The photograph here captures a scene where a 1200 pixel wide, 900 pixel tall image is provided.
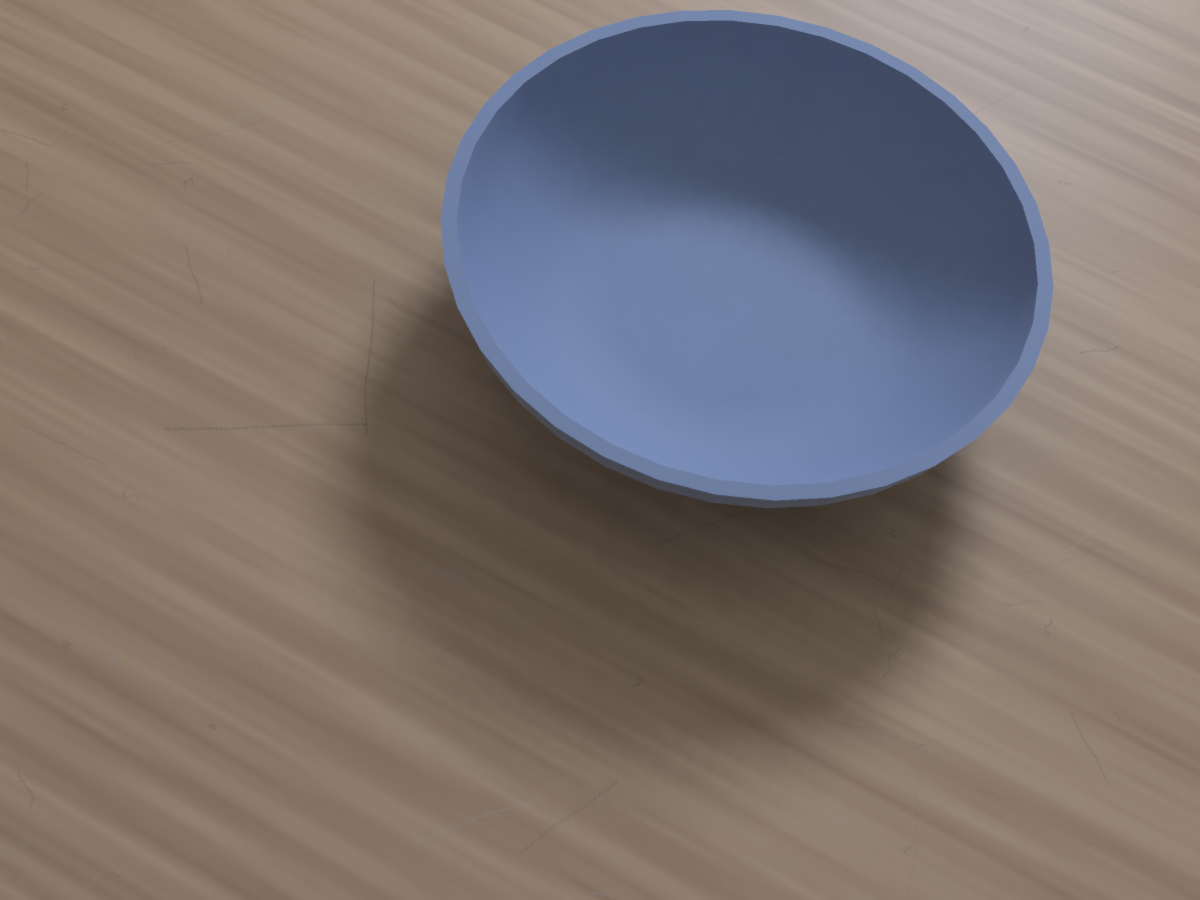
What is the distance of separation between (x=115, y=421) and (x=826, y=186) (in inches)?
6.03

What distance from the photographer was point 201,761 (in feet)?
0.95

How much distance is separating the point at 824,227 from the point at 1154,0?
118 mm

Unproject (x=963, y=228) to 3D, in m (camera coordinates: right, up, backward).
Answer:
(0.074, 0.045, -0.346)

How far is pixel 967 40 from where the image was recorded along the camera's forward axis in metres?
0.40

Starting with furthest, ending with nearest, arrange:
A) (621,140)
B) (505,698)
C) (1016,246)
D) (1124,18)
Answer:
(1124,18), (621,140), (1016,246), (505,698)

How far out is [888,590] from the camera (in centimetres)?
31.9

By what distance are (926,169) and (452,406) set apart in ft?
0.36

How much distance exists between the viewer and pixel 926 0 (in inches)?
15.86

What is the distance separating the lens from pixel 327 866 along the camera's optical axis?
28.2 cm

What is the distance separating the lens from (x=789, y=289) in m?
0.35

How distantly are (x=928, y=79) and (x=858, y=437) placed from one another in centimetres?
7.8

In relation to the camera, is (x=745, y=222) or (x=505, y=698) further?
(x=745, y=222)

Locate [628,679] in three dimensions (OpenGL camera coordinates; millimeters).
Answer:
(5, -41, -305)

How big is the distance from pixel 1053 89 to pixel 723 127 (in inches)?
3.33

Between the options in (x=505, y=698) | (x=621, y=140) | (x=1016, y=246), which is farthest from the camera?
(x=621, y=140)

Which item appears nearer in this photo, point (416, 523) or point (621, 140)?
point (416, 523)

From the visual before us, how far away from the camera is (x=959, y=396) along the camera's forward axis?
1.064 ft

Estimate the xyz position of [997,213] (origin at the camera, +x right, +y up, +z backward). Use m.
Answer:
(0.079, 0.047, -0.340)

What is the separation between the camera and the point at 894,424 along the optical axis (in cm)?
32.8

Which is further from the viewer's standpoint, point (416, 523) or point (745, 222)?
point (745, 222)

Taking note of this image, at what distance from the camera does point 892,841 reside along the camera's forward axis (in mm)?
294

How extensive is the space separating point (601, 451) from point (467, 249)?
54 mm
